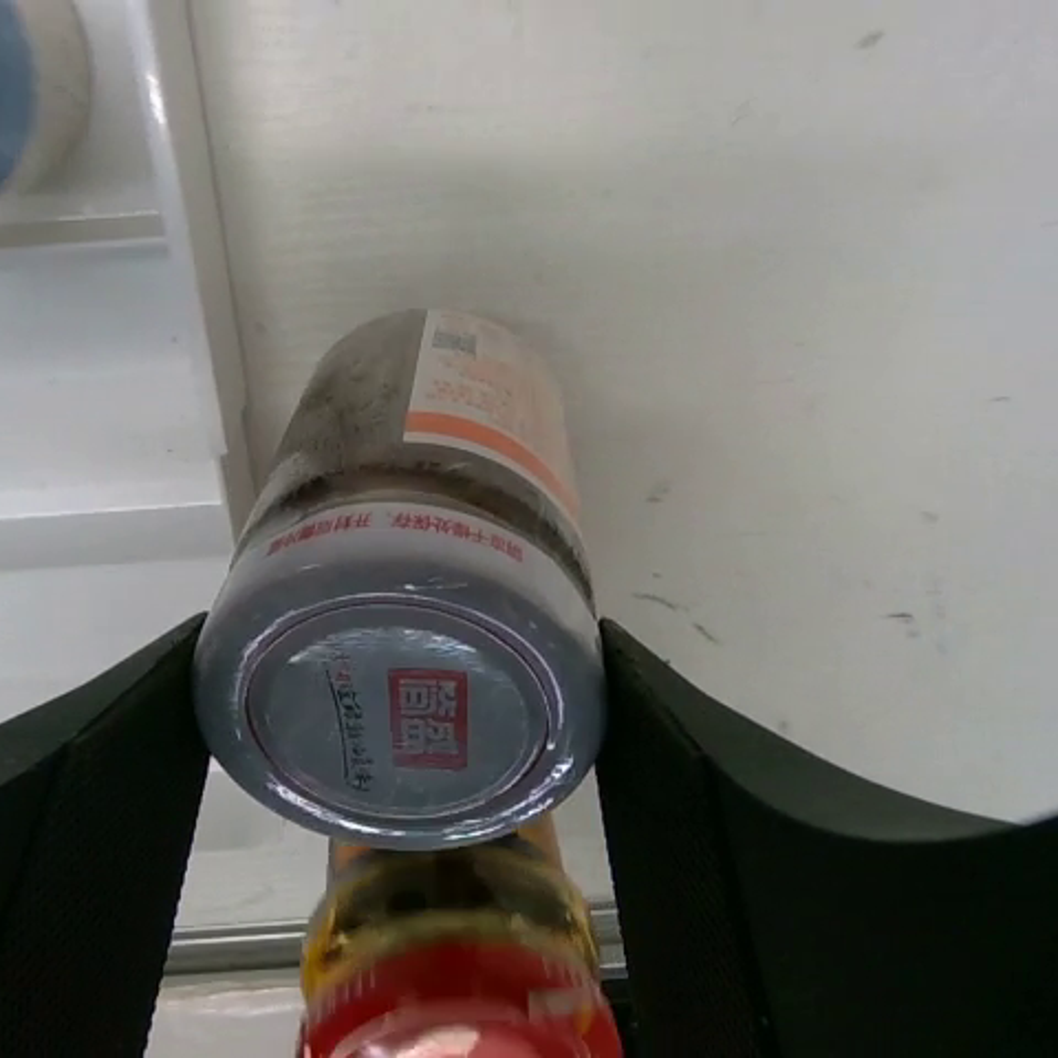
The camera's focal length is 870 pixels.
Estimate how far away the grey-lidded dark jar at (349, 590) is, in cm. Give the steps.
Actual size ~ 5.7 cm
Opposite edges: (211, 612), (582, 555)
Size in the image = sqrt((582 - 211)**2 + (612 - 555)**2) = 375 px
Distance from the camera = focal length * actual size / size in the image = 870 * 5.7 / 375 = 13.2 cm
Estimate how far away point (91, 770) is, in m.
0.092
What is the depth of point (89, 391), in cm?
23.1
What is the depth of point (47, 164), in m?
0.189
